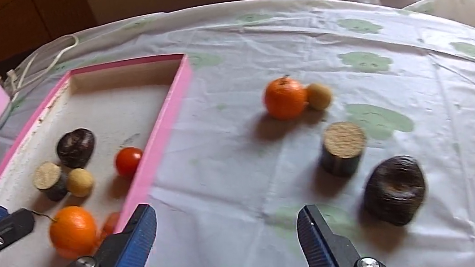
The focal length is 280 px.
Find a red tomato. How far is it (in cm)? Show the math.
Location: (127, 162)
Edge pixels: (121, 175), (132, 146)
Size in pixels = sqrt((132 - 121)**2 + (175 - 146)**2) = 31 px
Physical size ~ 2.5 cm
Distance from the camera = focal length * physical size / size in pixels = 280 * 2.5 / 31 = 22.6 cm
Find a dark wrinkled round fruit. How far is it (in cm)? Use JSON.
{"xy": [396, 188], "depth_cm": 15.4}
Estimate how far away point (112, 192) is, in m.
0.22
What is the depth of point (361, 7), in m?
0.38
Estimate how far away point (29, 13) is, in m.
1.07
